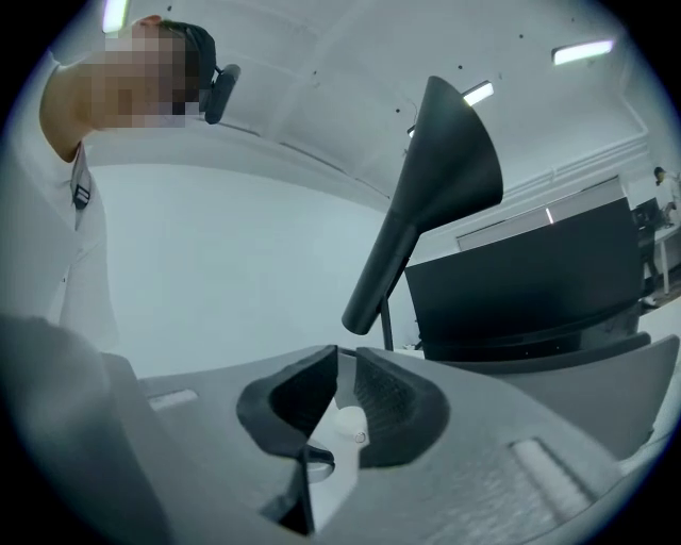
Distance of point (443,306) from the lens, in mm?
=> approx. 375 millimeters
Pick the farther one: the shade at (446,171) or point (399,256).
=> point (399,256)
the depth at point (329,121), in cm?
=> approx. 186.8 centimeters
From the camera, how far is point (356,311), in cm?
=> approx. 20.3 centimeters
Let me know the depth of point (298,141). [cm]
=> approx. 211.5 centimeters
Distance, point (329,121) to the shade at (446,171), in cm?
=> approx. 273.5 centimeters
